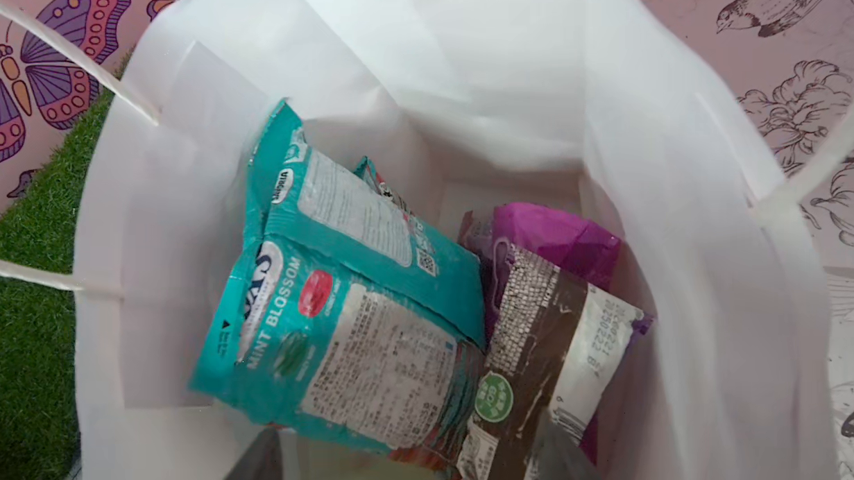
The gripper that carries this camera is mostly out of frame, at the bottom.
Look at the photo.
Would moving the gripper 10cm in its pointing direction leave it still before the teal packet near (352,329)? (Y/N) N
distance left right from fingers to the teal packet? I'd say 2.3cm to the left.
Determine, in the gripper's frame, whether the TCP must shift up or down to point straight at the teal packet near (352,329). The gripper should go down.
